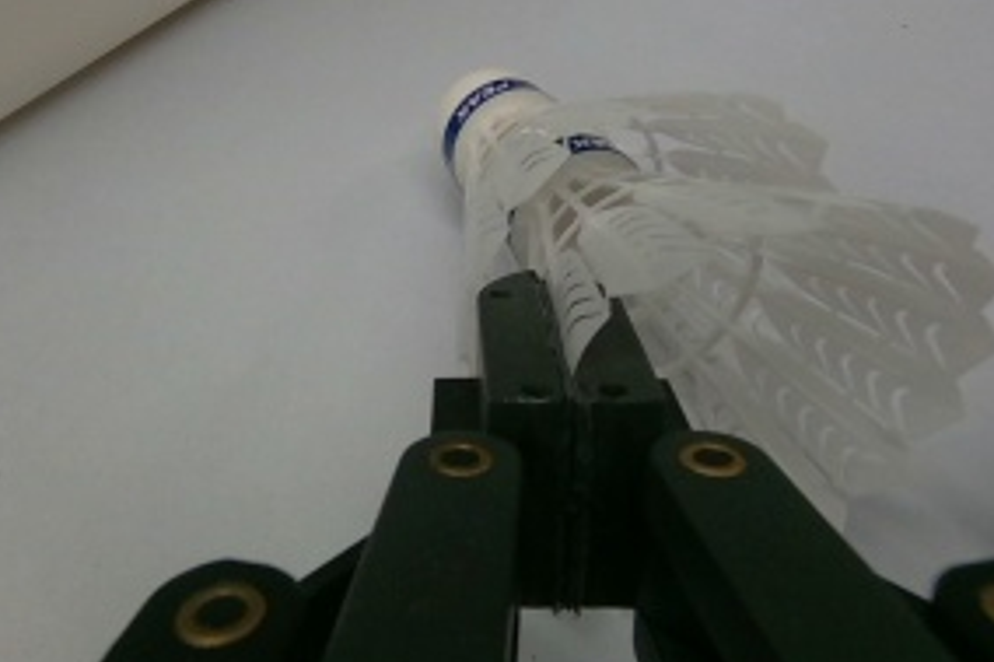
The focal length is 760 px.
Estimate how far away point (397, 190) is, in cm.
17.4
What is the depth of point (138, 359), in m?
0.155
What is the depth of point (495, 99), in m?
0.151
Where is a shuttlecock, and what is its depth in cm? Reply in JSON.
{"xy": [806, 292], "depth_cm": 11.8}
